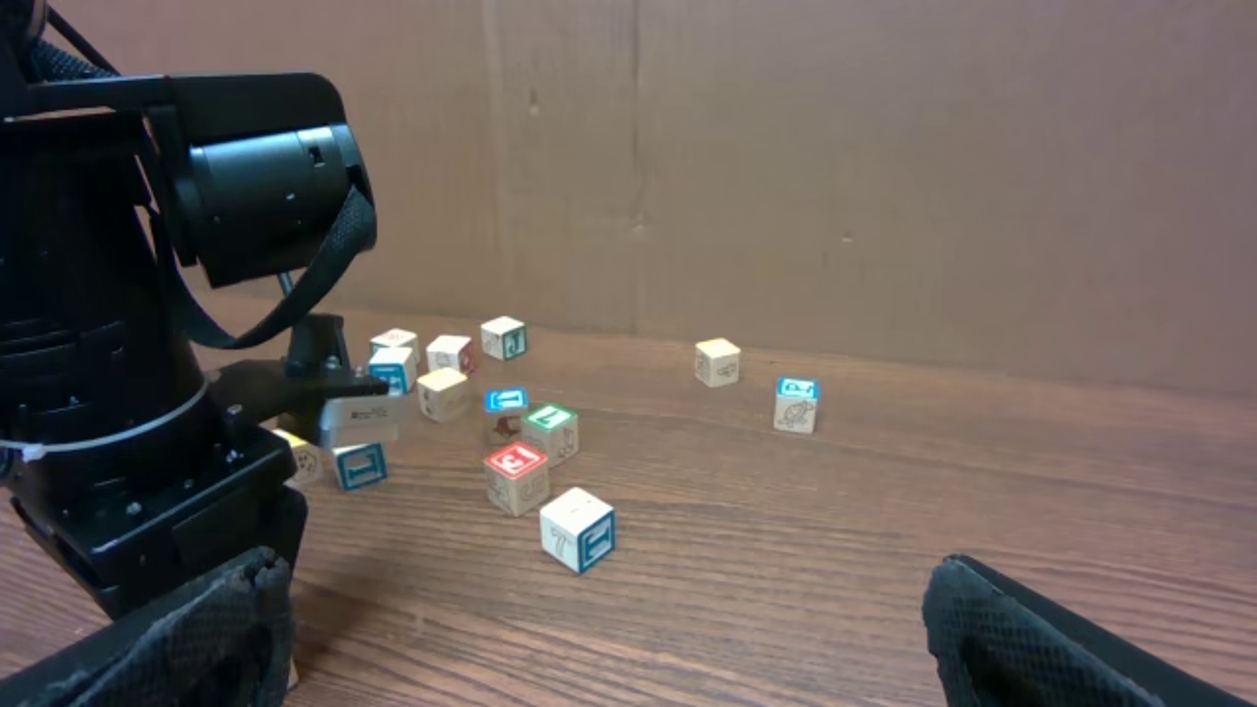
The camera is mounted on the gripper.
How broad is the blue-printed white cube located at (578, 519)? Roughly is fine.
4 cm
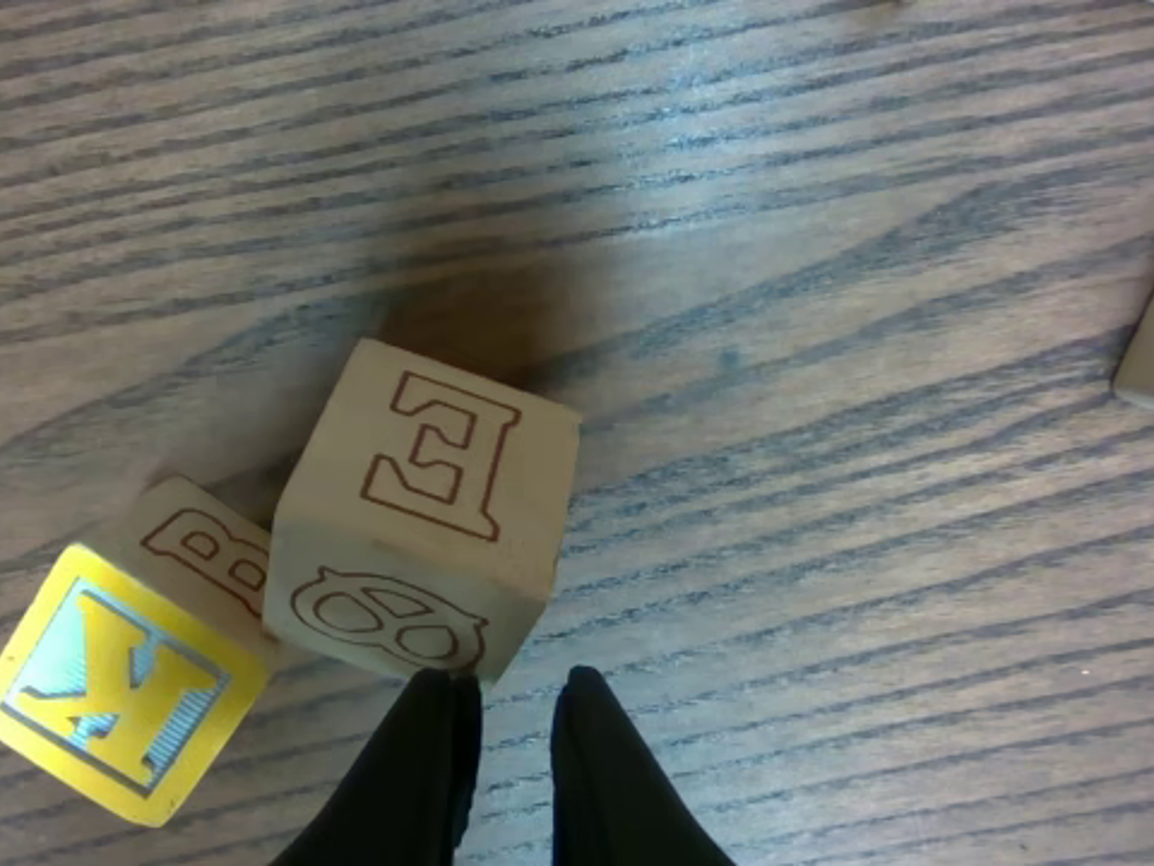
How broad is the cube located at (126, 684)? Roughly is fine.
3 cm
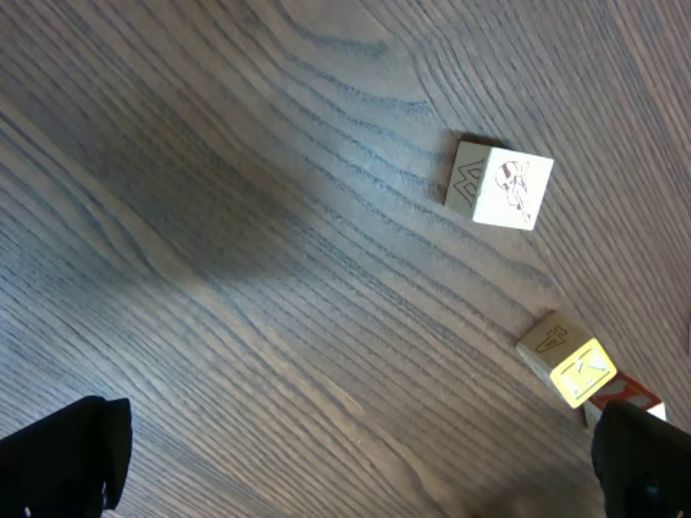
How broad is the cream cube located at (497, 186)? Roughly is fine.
4 cm
